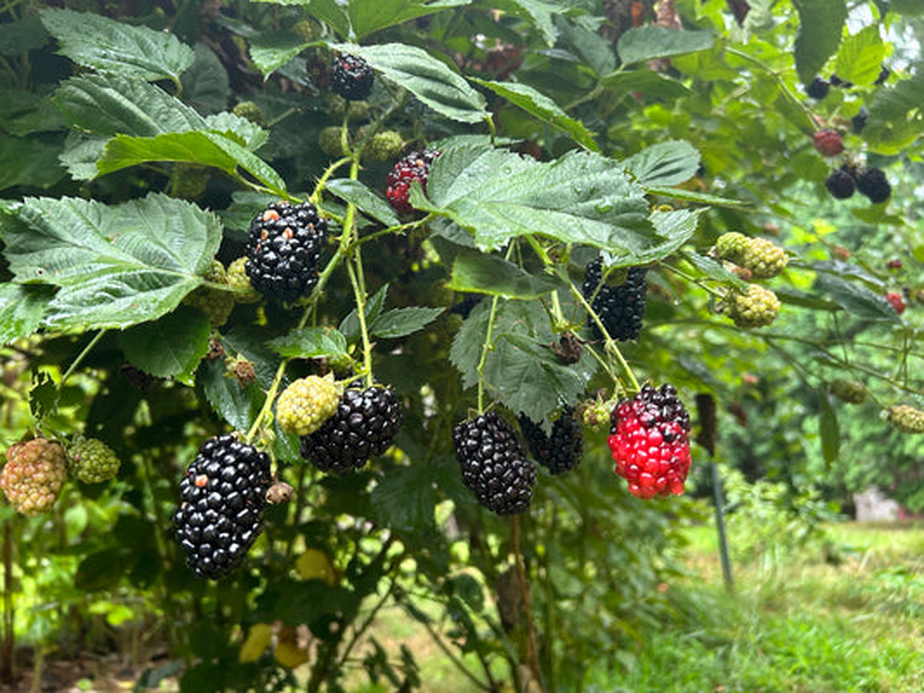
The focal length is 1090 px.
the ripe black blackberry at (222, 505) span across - 0.019 metres
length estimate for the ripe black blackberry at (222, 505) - 0.032 metres
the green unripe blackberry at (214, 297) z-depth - 0.288 metres
